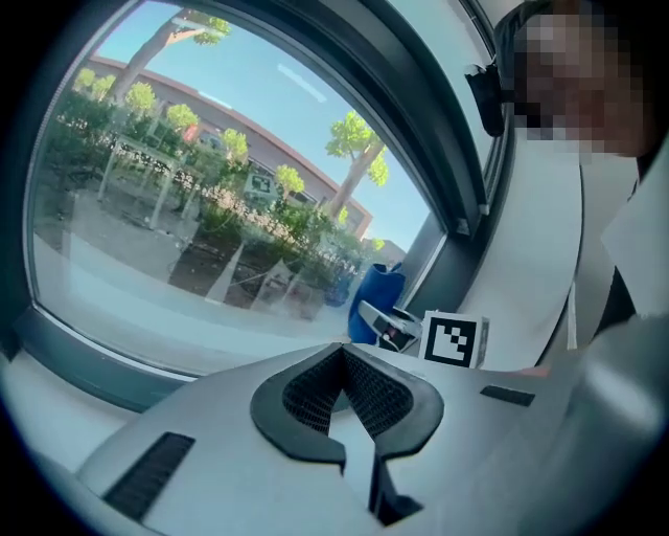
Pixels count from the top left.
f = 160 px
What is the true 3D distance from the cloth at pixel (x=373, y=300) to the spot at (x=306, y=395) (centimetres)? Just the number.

20.3

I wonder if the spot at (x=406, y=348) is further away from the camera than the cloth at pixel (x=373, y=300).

nope

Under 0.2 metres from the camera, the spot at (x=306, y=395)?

yep

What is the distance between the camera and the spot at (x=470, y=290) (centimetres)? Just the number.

34.8

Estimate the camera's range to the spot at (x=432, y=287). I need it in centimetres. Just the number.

40.8

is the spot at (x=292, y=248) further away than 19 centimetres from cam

yep

